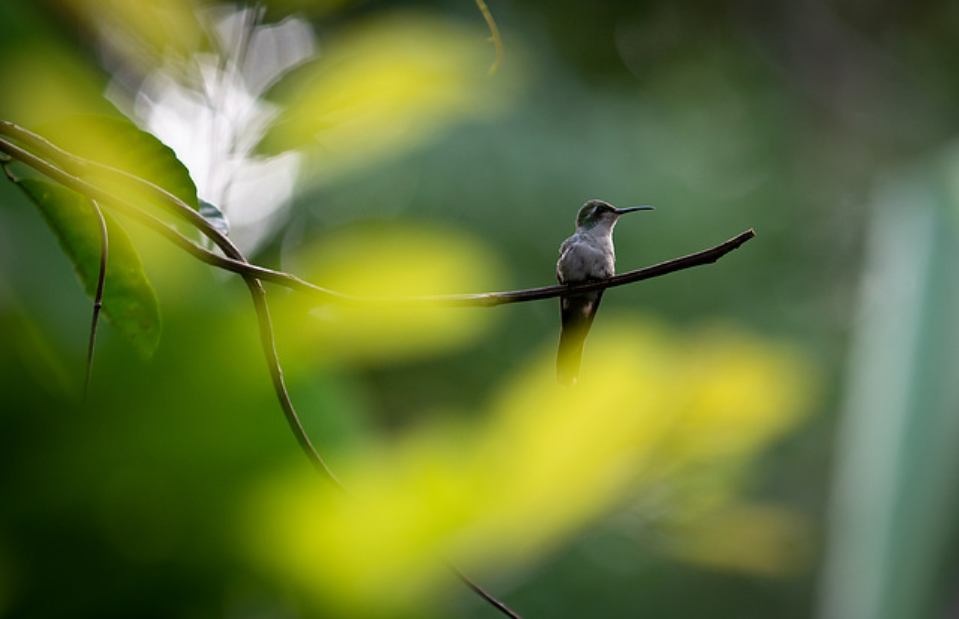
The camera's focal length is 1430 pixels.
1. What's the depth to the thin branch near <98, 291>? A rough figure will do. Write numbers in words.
Five hundred ninety-five millimetres
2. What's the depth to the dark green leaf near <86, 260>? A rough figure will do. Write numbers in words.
Six hundred forty-one millimetres
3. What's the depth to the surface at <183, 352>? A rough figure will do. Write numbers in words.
Five hundred millimetres
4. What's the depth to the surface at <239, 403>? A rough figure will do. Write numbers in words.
Five hundred four millimetres
